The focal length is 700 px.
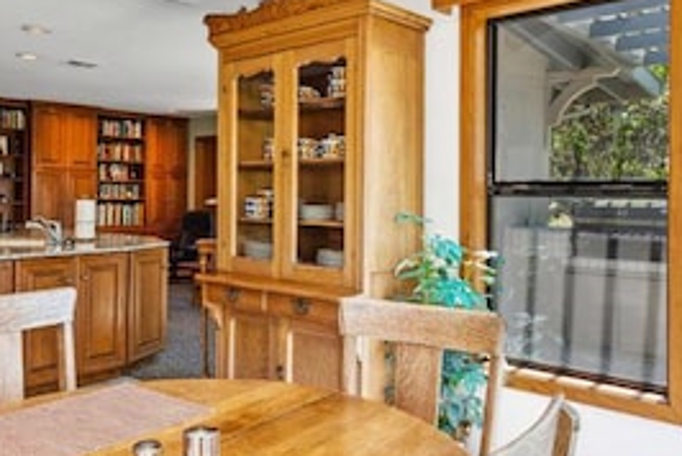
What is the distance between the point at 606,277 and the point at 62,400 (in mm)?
2082

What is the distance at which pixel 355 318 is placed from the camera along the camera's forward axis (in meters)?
2.04

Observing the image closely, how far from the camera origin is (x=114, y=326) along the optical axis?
15.4 ft

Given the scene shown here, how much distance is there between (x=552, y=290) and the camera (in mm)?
2994

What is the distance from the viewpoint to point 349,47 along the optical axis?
2893 millimetres

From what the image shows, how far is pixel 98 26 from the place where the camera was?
4521mm

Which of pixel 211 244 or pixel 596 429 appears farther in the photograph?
pixel 211 244

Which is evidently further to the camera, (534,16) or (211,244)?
(211,244)

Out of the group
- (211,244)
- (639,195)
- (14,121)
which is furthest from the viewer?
(14,121)

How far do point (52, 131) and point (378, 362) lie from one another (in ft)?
22.2

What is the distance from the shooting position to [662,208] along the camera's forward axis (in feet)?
8.78

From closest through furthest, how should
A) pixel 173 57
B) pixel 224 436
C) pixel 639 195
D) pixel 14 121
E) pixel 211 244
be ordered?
pixel 224 436
pixel 639 195
pixel 211 244
pixel 173 57
pixel 14 121

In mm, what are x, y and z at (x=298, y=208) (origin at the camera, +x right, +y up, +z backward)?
(-203, 94, -3167)

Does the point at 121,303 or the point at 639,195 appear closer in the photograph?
the point at 639,195

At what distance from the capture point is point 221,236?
11.5ft

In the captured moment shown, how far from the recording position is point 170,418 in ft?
5.31

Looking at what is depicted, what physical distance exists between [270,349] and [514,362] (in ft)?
3.56

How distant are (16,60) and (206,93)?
7.89 ft

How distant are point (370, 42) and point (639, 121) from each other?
1092 mm

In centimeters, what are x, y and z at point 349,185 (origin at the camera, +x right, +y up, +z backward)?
(3, 18, -293)

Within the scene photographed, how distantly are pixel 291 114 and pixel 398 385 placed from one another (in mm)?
1528

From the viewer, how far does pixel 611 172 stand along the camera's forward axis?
280 centimetres

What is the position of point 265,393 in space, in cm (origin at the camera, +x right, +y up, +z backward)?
(-21, -43, -185)
